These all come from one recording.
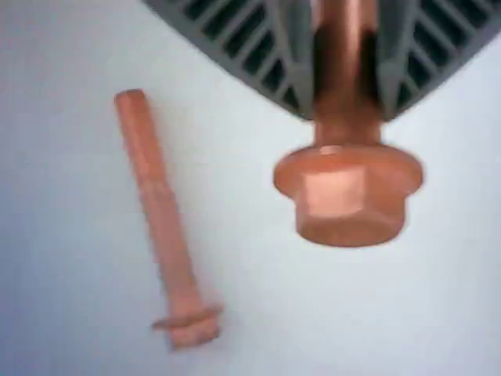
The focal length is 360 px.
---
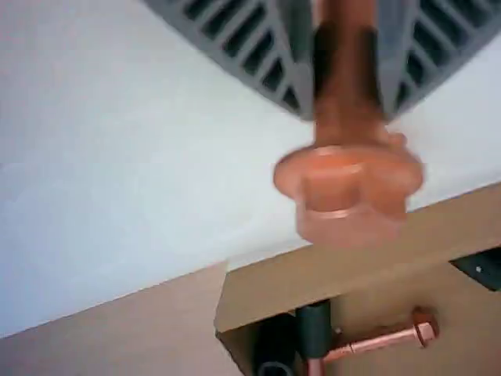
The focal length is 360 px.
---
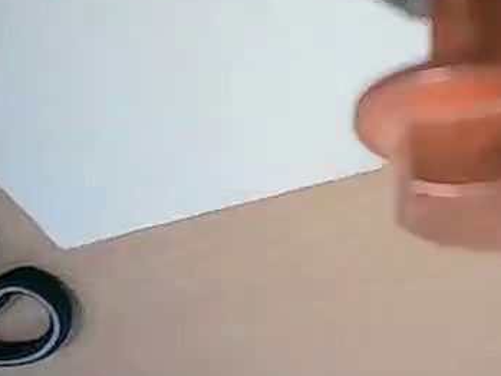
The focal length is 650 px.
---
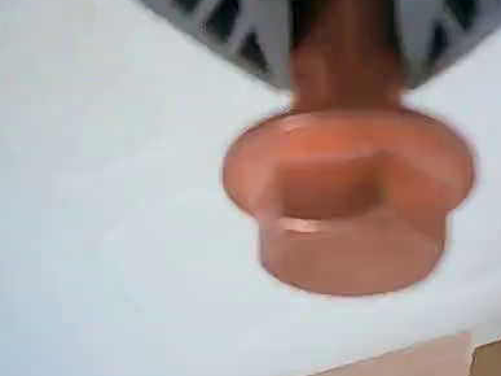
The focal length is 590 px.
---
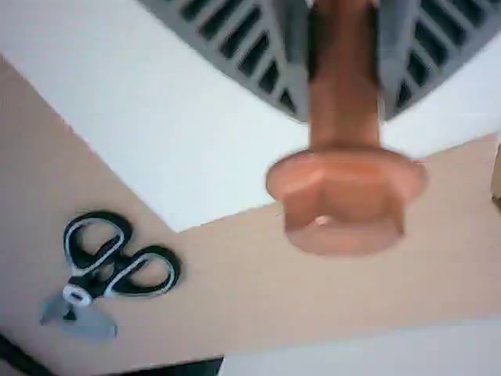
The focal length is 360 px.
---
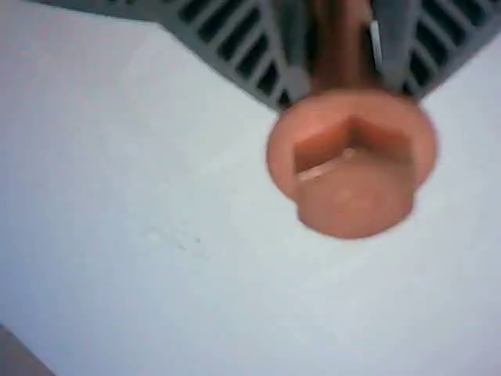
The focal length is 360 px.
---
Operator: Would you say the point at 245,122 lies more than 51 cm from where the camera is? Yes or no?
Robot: No.
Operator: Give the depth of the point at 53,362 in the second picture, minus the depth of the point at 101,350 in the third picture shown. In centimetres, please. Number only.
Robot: -7.5
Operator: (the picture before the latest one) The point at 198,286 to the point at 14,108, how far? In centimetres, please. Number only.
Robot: 20.9
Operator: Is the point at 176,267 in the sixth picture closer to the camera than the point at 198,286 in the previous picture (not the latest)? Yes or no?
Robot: Yes.
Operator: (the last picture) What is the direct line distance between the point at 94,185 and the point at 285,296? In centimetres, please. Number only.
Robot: 15.5
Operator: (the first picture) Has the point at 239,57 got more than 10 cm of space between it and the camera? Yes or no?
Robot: No.
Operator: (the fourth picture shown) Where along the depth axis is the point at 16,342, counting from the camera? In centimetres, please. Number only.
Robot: 30.7
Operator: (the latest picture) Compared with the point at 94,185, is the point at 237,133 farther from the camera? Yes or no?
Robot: Yes.
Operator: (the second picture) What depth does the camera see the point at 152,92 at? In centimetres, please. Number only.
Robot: 23.6
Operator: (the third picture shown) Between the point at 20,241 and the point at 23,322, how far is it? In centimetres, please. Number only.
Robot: 3.6
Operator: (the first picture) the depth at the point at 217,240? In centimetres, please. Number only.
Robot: 21.0
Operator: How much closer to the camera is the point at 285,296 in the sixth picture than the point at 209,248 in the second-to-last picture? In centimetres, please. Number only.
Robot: 6.7
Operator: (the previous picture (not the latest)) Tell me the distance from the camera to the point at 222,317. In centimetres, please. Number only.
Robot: 30.8
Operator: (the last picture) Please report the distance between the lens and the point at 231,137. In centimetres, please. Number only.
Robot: 29.2
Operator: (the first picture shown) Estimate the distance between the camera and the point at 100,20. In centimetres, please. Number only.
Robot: 19.8
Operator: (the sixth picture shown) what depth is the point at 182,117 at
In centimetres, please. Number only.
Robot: 28.9
